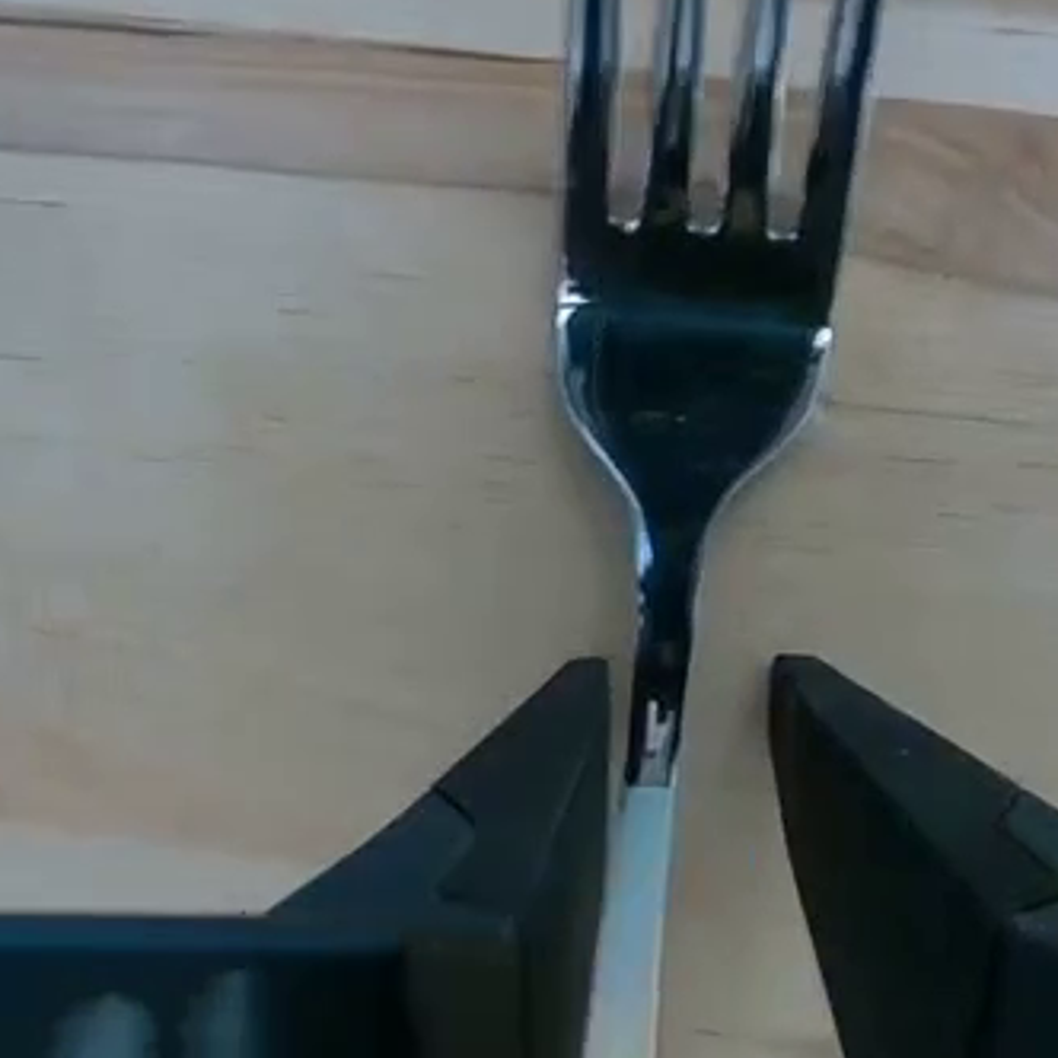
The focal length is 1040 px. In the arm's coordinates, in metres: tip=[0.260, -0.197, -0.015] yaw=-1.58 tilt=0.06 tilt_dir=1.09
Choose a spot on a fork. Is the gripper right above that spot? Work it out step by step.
Fork: at (689, 323)
Spot straight below the gripper: (704, 707)
Offset right in the image ≈ -0.002 m
Offset up in the image ≈ 0.041 m
Image right, in the arm's axes = (cos(yaw), sin(yaw)) = (cos(-1.58), sin(-1.58)) = (-0.009, -1.000)
Image up, in the arm's axes = (-sin(yaw), cos(yaw)) = (1.000, -0.009)
Move = offset right · image right + offset up · image up = -0.002 · (-0.009, -1.000) + 0.041 · (1.000, -0.009) = (0.041, 0.002) m
Target = tip + move = (0.260, -0.197) + (0.041, 0.002) = (0.301, -0.195) m
Distance to move = √(0.041² + 0.002²) = 0.041 m
Lined up (within 0.02 m)? 0.041 ≥ 0.02, so no
